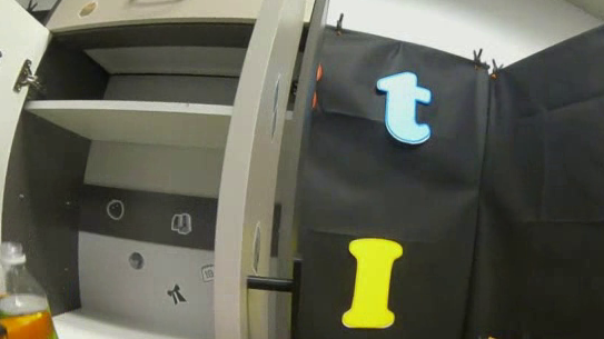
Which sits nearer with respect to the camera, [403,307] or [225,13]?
[225,13]

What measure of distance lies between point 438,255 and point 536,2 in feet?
5.900

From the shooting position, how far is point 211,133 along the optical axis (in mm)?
637

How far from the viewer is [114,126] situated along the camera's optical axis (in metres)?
0.620

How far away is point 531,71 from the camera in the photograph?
102.5cm

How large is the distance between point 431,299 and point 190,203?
837mm

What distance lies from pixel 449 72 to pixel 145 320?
1361 millimetres

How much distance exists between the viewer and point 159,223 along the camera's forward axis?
0.764 metres

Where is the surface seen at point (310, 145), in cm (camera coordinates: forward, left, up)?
(112.5, -2.7, 8.7)

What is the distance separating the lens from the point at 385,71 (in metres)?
1.213

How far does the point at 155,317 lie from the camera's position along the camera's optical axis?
0.718 metres

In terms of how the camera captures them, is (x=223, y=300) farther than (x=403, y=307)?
No

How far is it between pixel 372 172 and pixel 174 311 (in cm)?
75.1

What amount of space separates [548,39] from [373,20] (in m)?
1.036

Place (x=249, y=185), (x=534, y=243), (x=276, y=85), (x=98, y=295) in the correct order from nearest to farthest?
(x=249, y=185), (x=276, y=85), (x=98, y=295), (x=534, y=243)

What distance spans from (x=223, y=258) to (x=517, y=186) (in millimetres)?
1057

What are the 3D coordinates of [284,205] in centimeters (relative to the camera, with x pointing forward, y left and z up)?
(43.9, 2.3, -4.9)

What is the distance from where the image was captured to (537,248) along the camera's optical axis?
2.687 feet

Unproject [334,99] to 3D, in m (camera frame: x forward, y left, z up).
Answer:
(1.161, -0.101, 0.264)

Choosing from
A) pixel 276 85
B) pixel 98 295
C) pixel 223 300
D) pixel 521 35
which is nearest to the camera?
pixel 223 300

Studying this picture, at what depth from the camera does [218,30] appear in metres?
0.546

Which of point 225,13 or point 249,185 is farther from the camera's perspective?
point 225,13

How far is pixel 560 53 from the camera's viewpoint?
0.884 meters
